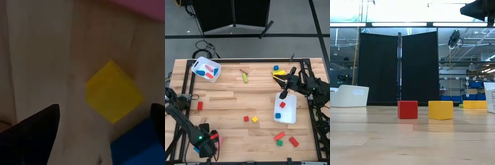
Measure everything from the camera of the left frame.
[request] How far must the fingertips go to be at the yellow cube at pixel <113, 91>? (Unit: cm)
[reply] 1.6 centimeters
